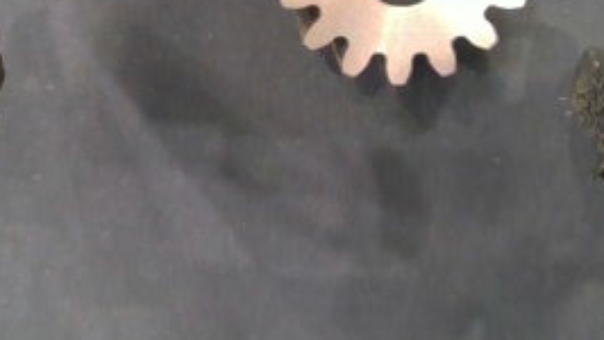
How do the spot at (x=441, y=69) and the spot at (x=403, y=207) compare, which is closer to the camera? spot at (x=441, y=69)
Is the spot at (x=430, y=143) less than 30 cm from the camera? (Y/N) Y
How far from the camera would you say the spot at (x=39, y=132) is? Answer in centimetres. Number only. 15.2
